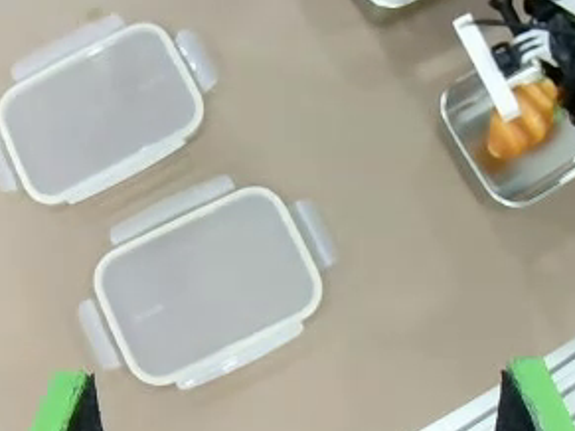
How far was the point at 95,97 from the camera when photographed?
0.661m

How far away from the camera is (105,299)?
2.076 ft

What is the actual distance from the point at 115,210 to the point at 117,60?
5.75 inches

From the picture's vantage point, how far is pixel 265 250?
2.112ft

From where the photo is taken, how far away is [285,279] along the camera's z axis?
2.097 feet

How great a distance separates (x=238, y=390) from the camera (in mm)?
621

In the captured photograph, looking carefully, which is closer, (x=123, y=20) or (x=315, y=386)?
(x=315, y=386)

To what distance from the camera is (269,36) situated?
68.3 cm

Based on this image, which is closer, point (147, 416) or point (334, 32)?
point (147, 416)

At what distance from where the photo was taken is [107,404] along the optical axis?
0.616m

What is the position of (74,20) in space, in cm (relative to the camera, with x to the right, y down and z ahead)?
(-21.6, -19.5, 68.3)

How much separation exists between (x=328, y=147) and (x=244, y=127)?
81mm

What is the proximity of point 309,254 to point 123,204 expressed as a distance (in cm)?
17.7

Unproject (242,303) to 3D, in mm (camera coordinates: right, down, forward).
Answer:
(-40, 78, 635)

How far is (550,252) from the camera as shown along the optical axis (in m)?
0.647

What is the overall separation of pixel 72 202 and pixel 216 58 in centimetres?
19.4

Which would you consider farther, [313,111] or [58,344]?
[313,111]

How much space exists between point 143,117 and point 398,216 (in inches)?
9.99

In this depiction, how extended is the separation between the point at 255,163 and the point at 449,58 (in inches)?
8.57

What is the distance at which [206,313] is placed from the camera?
2.076ft

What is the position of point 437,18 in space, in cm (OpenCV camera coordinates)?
(15.1, -19.6, 68.9)
